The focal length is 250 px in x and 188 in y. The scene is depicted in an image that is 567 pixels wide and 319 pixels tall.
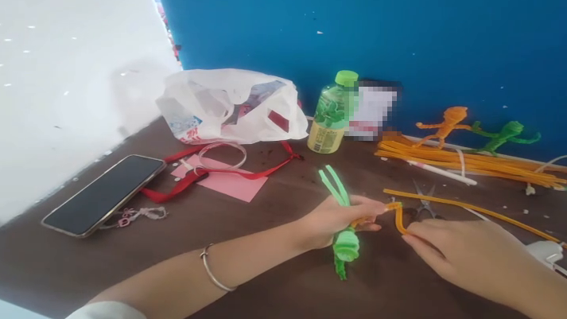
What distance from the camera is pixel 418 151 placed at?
0.49 meters

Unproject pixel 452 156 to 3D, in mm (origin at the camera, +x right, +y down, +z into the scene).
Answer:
(330, -9, 485)

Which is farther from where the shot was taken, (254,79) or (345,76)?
(254,79)

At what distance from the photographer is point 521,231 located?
0.40 m

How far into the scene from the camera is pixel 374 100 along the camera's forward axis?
467 millimetres

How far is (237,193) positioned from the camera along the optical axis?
0.42 m

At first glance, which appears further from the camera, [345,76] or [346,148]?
[346,148]

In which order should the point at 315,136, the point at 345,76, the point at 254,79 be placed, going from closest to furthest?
the point at 345,76
the point at 254,79
the point at 315,136

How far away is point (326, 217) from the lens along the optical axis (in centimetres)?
33.1

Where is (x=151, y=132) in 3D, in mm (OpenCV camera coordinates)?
(-262, -73, 509)

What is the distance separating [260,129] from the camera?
426 mm

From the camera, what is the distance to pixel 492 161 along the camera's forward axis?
481mm

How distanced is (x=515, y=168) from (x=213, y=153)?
0.57 m

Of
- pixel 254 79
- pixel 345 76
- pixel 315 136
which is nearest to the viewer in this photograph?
pixel 345 76

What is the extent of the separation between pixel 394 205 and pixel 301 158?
7.74 inches

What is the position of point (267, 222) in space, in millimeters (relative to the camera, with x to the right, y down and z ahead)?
(-22, 119, 396)

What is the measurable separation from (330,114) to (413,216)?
24.3 centimetres

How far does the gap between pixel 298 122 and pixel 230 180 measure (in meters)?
0.18

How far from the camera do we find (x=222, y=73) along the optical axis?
37.7 cm

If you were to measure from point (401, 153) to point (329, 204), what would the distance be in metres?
0.24

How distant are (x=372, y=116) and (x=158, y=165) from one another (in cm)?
39.8

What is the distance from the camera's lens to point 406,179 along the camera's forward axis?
455mm
